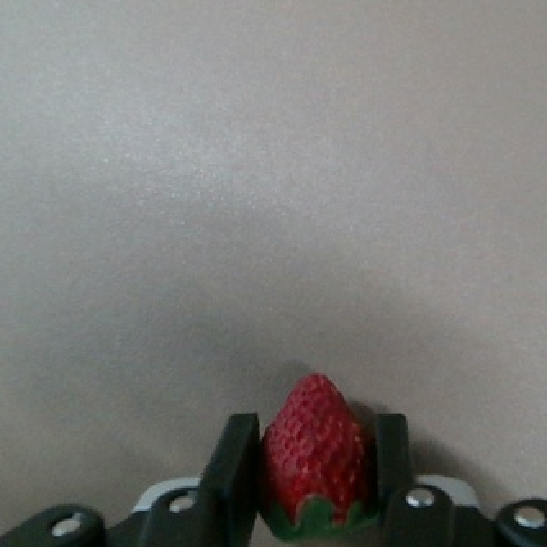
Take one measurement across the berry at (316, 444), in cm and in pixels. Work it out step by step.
Physical size ≈ 3.6 cm
Endpoints: (316, 374), (316, 534)
Size in the image = 534 − 374 = 160 px
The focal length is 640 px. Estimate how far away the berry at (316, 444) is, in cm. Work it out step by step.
Distance = focal length × physical size ÷ size in the image = 640 × 3.6 ÷ 160 = 14.4 cm
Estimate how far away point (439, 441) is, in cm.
16.1
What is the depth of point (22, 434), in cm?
18.0
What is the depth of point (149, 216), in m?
0.194
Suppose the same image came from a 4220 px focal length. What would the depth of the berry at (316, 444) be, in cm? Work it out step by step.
Distance = focal length × physical size ÷ size in the image = 4220 × 3.6 ÷ 160 = 95.0 cm
